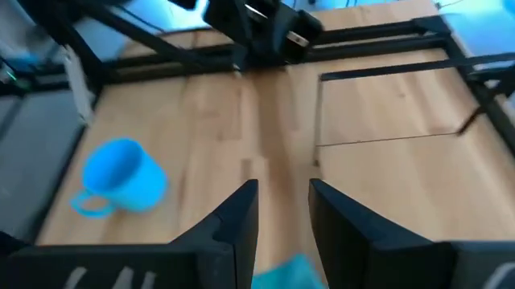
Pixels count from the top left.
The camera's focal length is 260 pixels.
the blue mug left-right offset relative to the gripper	left by 22.9 cm
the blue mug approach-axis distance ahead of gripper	25.8 cm
